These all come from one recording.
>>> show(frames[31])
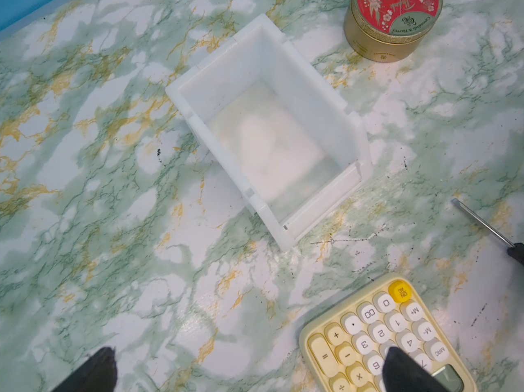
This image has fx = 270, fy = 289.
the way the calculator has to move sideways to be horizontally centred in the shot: left.
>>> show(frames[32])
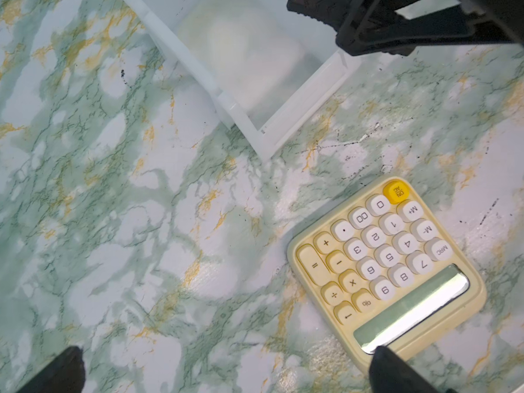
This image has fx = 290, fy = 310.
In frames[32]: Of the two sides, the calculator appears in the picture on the right.
